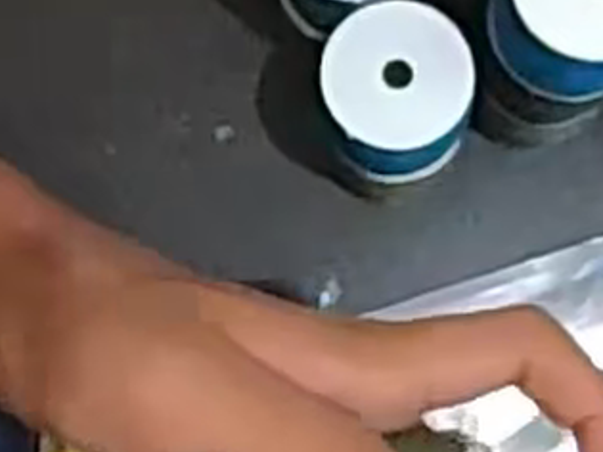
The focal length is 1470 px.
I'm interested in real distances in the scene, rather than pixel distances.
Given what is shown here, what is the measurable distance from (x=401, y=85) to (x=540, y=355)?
0.209 meters

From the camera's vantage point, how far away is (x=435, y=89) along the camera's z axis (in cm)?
52.9

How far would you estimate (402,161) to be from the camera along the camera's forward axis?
0.574 meters

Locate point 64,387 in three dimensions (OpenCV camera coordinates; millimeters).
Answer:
(-48, 33, 302)

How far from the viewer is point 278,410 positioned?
291mm

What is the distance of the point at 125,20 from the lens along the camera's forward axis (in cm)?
66.6

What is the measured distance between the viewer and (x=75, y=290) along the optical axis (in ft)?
1.028

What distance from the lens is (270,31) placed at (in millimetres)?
668

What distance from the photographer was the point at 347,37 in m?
0.533

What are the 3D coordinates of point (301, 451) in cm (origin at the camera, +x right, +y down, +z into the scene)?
(0.0, 4.4, 29.0)

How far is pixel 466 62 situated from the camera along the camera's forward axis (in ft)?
1.736

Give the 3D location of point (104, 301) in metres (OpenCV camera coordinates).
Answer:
(-0.041, 0.016, 0.309)

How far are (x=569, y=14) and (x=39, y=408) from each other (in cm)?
23.6

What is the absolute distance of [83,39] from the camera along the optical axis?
0.665m
